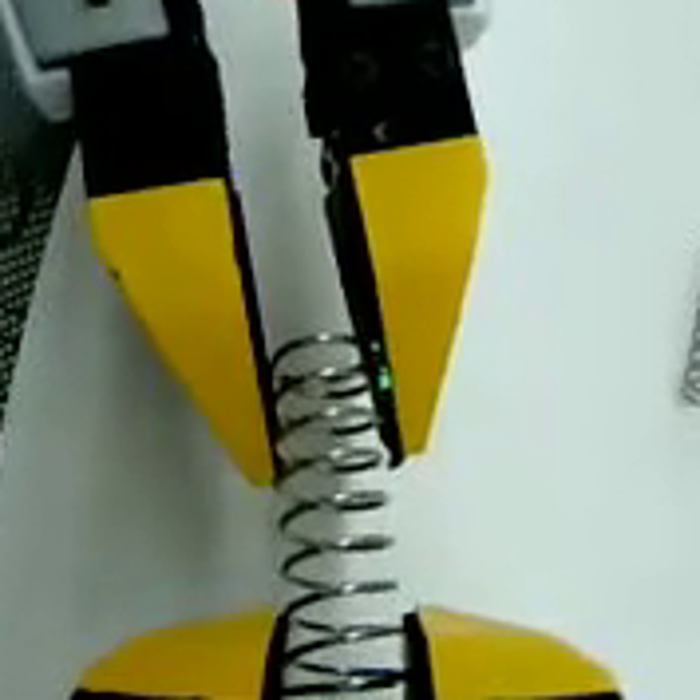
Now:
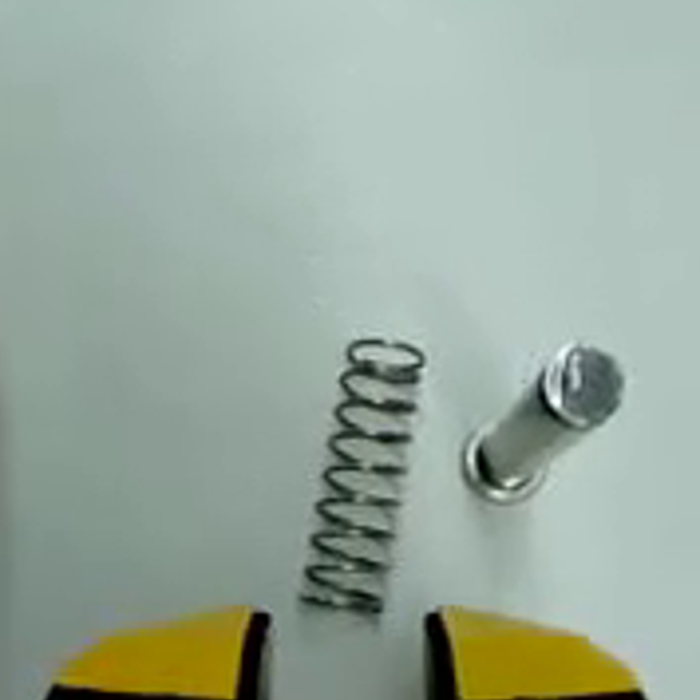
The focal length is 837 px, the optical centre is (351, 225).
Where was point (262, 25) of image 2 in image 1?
[636, 38]
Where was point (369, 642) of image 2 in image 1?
out of view
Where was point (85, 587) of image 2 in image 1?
[526, 376]
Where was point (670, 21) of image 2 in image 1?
out of view
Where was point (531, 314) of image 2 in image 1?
out of view
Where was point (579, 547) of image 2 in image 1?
out of view
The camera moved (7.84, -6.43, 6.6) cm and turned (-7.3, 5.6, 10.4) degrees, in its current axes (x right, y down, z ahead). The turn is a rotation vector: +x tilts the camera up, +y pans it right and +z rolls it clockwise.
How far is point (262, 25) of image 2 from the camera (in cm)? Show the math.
In image 1: (636, 38)
Lens distortion: too large to triangulate
Estimated depth ~ 20.5 cm
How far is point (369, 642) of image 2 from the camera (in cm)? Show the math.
In image 1: out of view, so can't triangulate
Estimated depth ~ 14.1 cm
